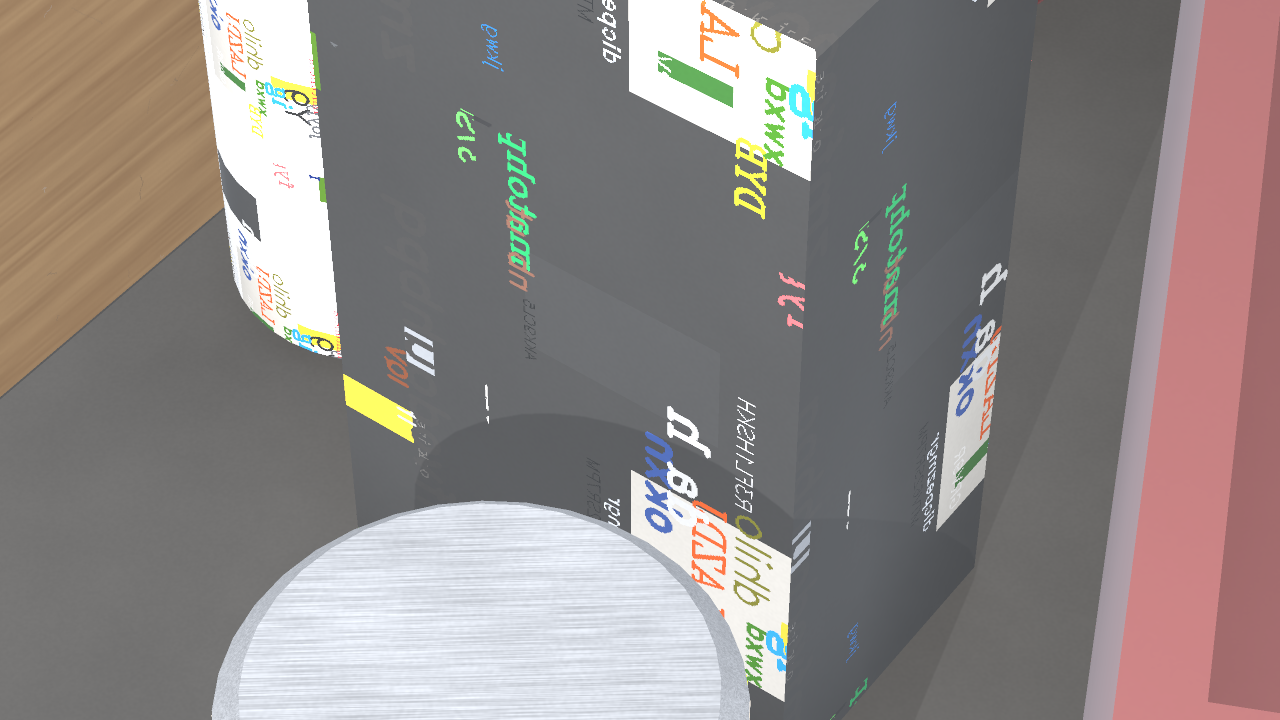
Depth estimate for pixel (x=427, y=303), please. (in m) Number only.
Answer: 0.552
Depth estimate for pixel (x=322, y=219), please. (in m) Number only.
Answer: 0.613
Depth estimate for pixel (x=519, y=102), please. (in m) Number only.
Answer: 0.502
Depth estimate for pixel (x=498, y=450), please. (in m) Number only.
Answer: 0.566
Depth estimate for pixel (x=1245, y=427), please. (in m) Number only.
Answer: 0.632
